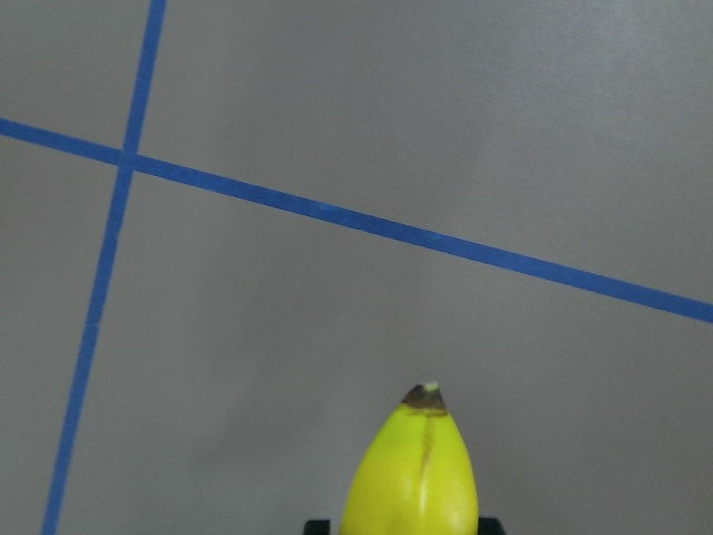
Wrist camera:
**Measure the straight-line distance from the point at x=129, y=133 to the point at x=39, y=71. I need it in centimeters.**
Around 7.1 cm.

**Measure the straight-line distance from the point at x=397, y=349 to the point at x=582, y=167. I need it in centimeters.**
Around 14.6 cm.

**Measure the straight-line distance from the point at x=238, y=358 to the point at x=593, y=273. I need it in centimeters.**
Around 21.3 cm.

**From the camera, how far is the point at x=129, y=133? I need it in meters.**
Roughly 0.315 m from the viewpoint.

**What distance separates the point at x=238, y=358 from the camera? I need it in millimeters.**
316 mm or so.

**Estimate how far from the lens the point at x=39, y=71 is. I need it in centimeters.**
Roughly 31.9 cm from the viewpoint.

